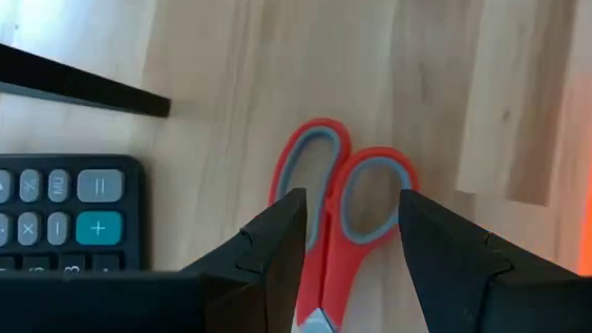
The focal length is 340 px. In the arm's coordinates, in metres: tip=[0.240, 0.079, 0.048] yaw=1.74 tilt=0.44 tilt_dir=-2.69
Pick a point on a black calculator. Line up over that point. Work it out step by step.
Black calculator: pixel (67, 198)
Going straight down, the gripper lands at: (365, 194)
Offset right in the image ≈ -0.151 m
Offset up in the image ≈ -0.003 m
Image right, in the arm's axes = (cos(yaw), sin(yaw)) = (cos(1.74), sin(1.74)) = (-0.168, 0.986)
Image up, in the arm's axes = (-sin(yaw), cos(yaw)) = (-0.986, -0.168)
Move = offset right × image right + offset up × image up = -0.151 × (-0.168, 0.986) + (-0.003) × (-0.986, -0.168) = (0.028, -0.148) m
Target = tip + move = (0.240, 0.079) + (0.028, -0.148) = (0.268, -0.069) m
Length of the move = √(0.028² + (-0.148)²) = 0.151 m
Lined up already (within 0.02 m)? 0.151 ≥ 0.02, so no
